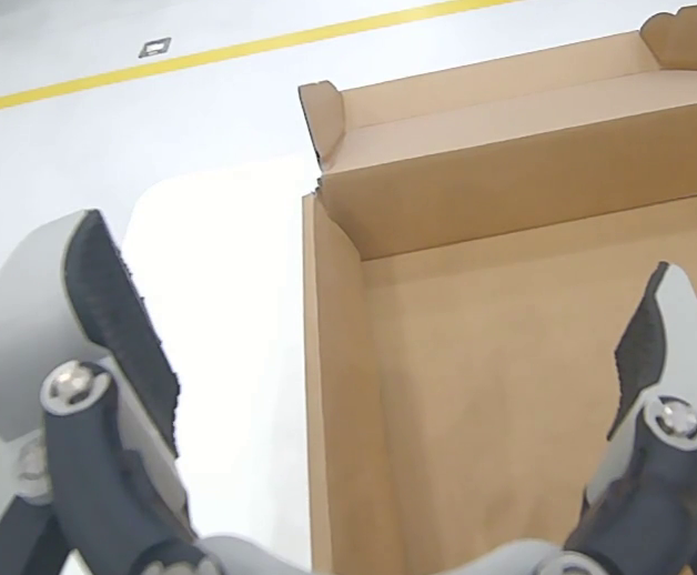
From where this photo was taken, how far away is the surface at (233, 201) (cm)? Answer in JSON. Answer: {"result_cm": 42.3}
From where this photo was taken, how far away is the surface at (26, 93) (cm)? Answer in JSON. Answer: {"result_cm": 214.3}
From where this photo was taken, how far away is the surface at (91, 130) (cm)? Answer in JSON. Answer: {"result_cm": 187.0}
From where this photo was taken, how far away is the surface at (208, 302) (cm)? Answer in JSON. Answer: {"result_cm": 36.9}
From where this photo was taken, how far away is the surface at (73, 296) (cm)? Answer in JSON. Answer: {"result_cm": 8.9}
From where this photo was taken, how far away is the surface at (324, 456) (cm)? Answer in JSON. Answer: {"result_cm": 20.9}
